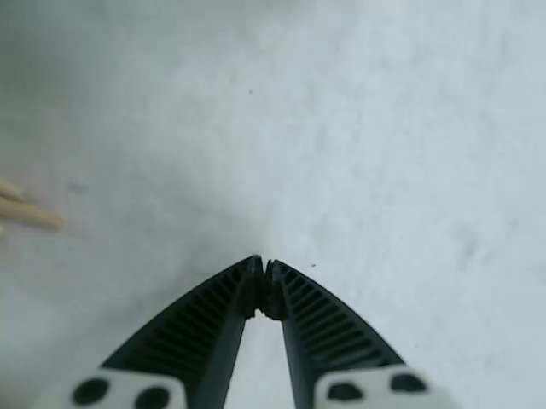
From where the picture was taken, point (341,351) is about 9.1 cm away.
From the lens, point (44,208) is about 12.1 cm away.
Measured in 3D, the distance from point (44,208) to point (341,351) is 9.9 cm.
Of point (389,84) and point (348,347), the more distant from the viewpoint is point (389,84).
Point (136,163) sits 12.6 cm from the camera.
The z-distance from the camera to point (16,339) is 12.1 cm.
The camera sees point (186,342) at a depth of 9.2 cm.
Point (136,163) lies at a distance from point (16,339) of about 6.7 cm.
